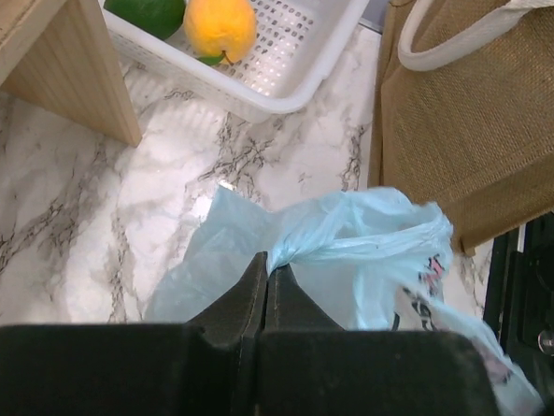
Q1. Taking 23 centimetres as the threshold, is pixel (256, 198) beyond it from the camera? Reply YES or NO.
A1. YES

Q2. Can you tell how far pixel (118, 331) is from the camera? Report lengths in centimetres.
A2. It's about 3 centimetres away.

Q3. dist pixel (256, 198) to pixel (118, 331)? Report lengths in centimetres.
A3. Best guess: 37 centimetres.

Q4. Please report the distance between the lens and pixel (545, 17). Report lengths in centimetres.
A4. 22 centimetres.

